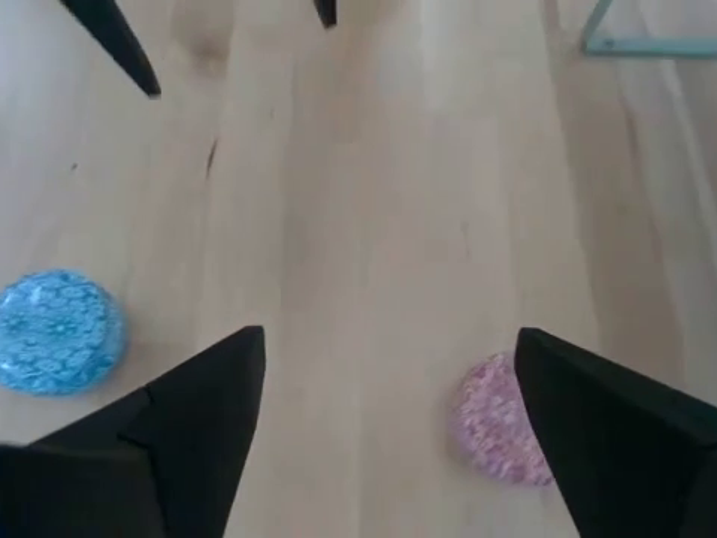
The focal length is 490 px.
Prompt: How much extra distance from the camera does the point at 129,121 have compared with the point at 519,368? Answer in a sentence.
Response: The difference in camera distance, the point at 129,121 minus the point at 519,368, is 21.4 cm.

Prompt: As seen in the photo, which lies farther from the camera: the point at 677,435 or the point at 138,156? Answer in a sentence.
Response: Between the point at 677,435 and the point at 138,156, the greater distance from the camera belongs to the point at 138,156.

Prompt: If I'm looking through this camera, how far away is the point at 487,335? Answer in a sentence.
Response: Along the camera's viewing axis, the point at 487,335 is 28.0 cm out.

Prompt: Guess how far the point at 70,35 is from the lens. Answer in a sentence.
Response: From the lens, the point at 70,35 is about 34.4 cm away.

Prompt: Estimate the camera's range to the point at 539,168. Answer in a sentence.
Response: Seen from the camera, the point at 539,168 lies at a depth of 32.2 cm.

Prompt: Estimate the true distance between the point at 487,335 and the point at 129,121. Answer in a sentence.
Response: The straight-line distance between the point at 487,335 and the point at 129,121 is 26.9 cm.

